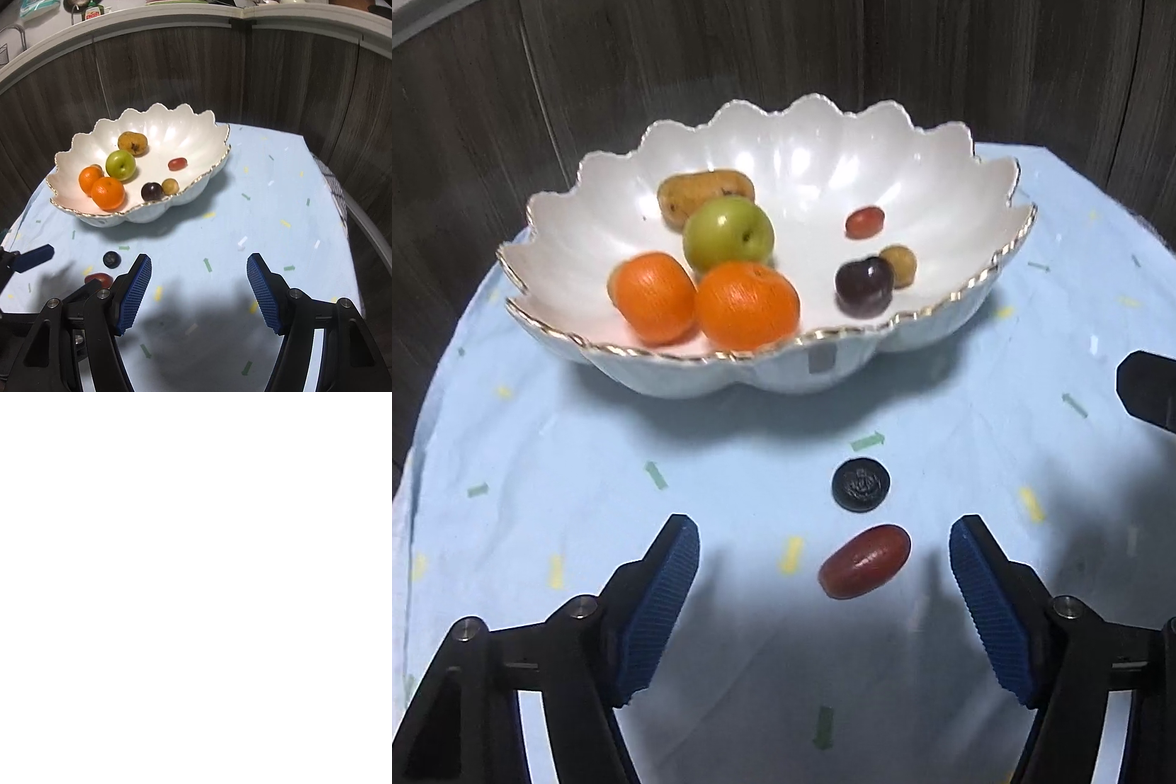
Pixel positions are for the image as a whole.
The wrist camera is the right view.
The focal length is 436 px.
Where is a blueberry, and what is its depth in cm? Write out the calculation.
Pixel: (862, 485)
Endpoints: (831, 485), (890, 485)
Span in pixels = 890 − 831 = 59 px
Real span ≈ 2.2 cm
Distance from the camera = focal length × real span / span in pixels = 436 × 2.2 / 59 = 16.3 cm
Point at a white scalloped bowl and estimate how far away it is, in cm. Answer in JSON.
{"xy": [941, 161], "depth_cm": 24.5}
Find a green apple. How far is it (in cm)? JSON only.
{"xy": [728, 236], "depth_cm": 19.7}
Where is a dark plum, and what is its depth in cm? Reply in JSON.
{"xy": [864, 285], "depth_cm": 19.8}
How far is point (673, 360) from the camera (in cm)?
12.4
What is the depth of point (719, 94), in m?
0.409
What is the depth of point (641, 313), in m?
0.179
